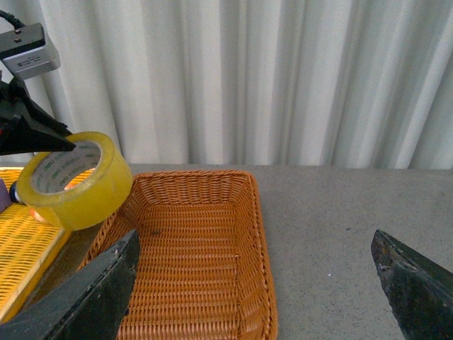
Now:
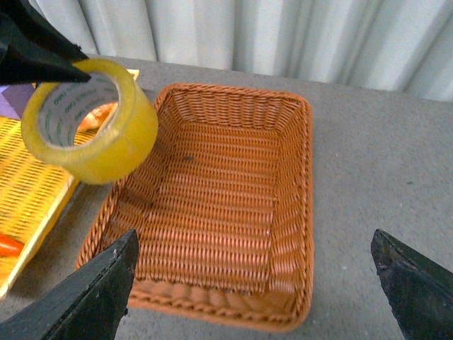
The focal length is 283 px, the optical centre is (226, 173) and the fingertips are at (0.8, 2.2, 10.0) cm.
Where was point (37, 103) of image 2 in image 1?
[30, 169]
